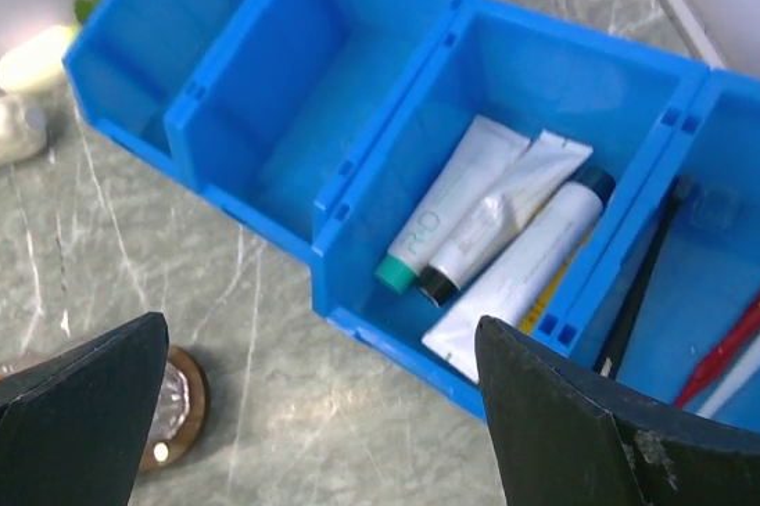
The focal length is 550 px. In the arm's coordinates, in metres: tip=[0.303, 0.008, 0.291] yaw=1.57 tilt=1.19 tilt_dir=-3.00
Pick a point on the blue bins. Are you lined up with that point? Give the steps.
Blue bins: pixel (341, 70)
Going straight down, the gripper lands at: (450, 383)
Gap right in the picture ~ -0.093 m
Gap up in the picture ~ 0.292 m
Picture right, in the arm's axes = (cos(yaw), sin(yaw)) = (cos(1.57), sin(1.57)) = (0.001, 1.000)
Picture up, in the arm's axes = (-sin(yaw), cos(yaw)) = (-1.000, 0.001)
Move = gap right * picture right + gap up * picture up = -0.093 * (0.001, 1.000) + 0.292 * (-1.000, 0.001) = (-0.292, -0.093) m
Goal = tip + move = (0.303, 0.008) + (-0.292, -0.093) = (0.011, -0.085) m
Distance to move = sqrt((-0.292)**2 + (-0.093)**2) = 0.306 m
Lined up (within 0.02 m)? 0.306 >= 0.02, so no
